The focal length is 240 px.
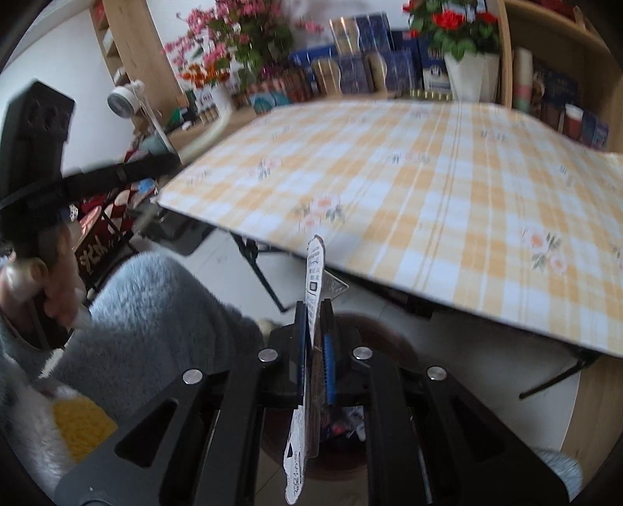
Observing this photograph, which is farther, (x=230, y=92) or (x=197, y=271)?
(x=230, y=92)

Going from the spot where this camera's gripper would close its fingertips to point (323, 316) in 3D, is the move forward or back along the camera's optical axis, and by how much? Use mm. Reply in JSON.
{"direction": "back", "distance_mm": 28}

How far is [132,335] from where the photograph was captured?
0.667 ft

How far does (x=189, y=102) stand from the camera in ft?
4.59

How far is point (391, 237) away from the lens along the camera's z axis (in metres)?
0.24

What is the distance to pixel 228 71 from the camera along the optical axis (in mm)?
972

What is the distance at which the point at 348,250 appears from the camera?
240 millimetres

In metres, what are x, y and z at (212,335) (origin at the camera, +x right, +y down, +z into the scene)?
(-0.147, 0.126, 0.316)

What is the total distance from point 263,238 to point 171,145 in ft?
5.59

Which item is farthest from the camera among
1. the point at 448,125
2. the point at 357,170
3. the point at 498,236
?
the point at 448,125

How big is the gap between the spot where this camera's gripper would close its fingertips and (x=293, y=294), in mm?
706

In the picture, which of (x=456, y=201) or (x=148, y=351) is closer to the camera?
(x=148, y=351)

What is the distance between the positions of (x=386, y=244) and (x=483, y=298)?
0.11m

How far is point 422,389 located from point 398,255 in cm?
16.8

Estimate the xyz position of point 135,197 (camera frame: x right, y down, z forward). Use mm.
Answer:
(-1105, -329, 1179)

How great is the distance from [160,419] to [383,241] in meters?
0.23

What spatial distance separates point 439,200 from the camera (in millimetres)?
255

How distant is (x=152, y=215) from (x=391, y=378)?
3.975ft

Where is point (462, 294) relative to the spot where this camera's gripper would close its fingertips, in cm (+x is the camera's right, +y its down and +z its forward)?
(12.8, 0.2, 4.6)

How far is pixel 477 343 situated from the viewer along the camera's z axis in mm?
531

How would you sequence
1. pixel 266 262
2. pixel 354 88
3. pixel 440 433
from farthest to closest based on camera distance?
1. pixel 266 262
2. pixel 354 88
3. pixel 440 433

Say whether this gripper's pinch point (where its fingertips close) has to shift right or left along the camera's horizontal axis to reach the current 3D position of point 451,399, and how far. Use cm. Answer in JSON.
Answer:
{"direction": "right", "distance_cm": 4.2}

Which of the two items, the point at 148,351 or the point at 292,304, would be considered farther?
the point at 292,304

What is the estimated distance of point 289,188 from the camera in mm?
344

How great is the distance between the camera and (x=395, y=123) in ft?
1.41

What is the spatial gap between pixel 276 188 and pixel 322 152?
0.381 ft

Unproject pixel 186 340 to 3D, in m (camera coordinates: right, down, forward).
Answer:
(-0.163, 0.118, 0.264)
